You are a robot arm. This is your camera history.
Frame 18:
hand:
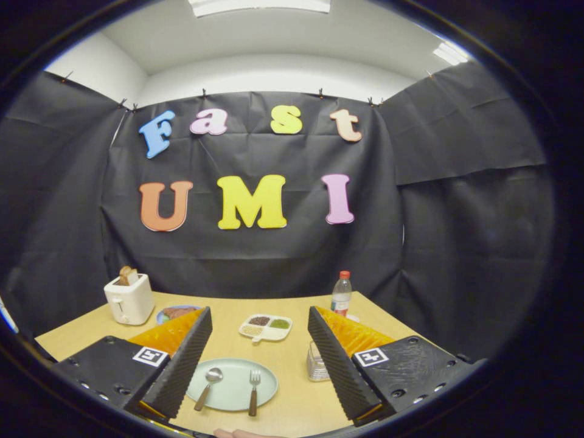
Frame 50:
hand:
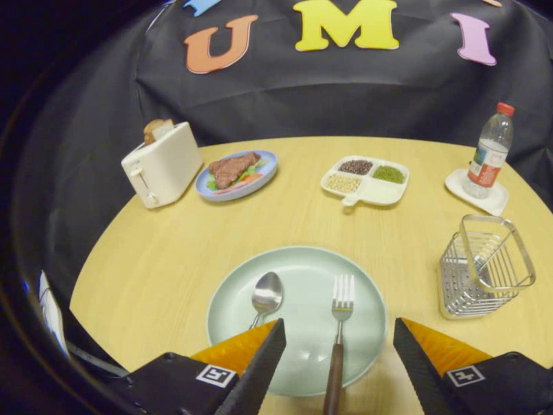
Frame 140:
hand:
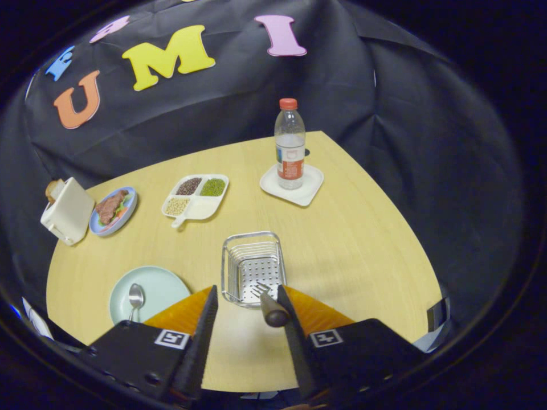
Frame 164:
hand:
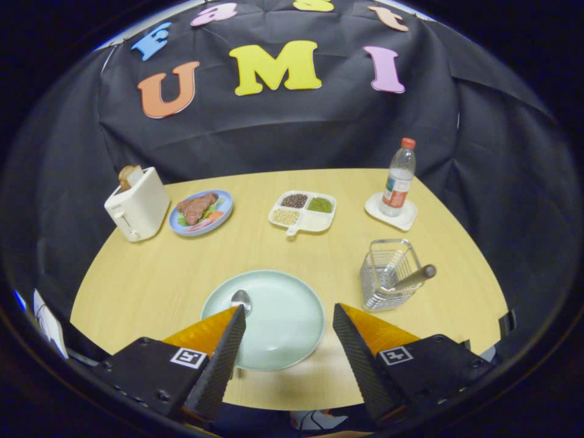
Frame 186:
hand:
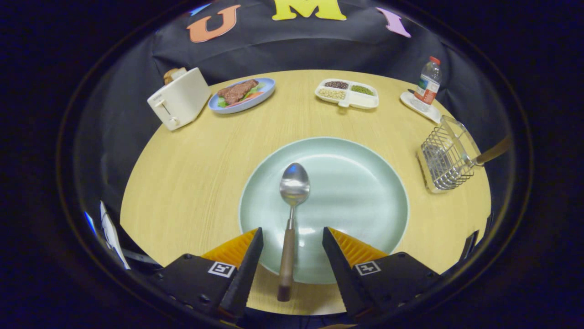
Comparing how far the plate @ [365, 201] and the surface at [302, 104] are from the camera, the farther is the surface at [302, 104].
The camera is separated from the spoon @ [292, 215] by 15.9 cm.
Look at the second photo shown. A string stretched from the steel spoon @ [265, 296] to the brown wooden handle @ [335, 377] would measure 13.3 cm.
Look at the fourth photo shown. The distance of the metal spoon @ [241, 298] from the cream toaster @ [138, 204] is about 36.6 cm.
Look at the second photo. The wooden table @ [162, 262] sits 34.3 cm from the camera.
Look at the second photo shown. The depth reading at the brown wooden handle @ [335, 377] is 13.1 cm.
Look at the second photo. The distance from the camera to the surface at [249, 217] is 39.0 cm.
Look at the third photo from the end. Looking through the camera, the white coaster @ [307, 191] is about 40.8 cm away.
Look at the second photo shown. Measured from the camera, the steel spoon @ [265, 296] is 24.2 cm away.
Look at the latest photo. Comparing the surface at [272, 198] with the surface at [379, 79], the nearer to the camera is the surface at [272, 198].
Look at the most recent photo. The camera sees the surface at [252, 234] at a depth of 12.6 cm.
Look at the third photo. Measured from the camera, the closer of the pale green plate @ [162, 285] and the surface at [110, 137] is the pale green plate @ [162, 285].
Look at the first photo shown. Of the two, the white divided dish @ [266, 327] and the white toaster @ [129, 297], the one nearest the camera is the white toaster.
